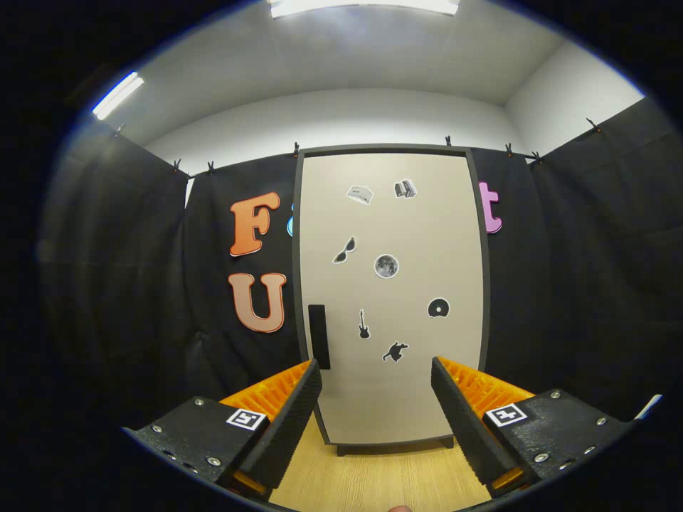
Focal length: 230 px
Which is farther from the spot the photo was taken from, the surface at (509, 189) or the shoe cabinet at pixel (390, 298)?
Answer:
The surface at (509, 189)
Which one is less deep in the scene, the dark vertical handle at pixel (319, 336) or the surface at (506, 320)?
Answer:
The dark vertical handle at pixel (319, 336)
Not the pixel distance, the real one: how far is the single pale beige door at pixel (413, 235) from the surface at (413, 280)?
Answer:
9.0 centimetres
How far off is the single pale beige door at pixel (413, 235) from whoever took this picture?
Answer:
38.7 centimetres
